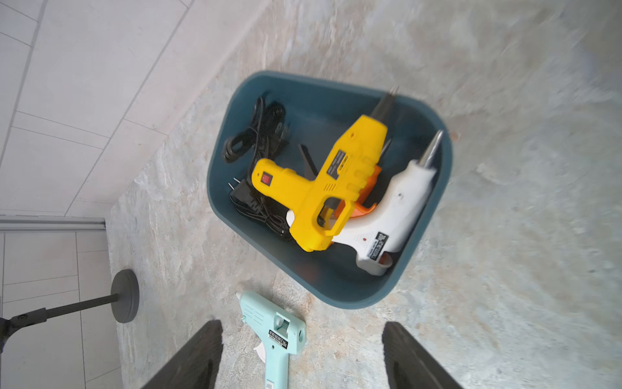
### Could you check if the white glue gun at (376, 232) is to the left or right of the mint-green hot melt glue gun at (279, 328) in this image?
Right.

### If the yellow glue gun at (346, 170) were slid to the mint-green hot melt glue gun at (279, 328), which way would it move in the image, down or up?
Down.

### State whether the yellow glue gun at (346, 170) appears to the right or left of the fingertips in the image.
Right.

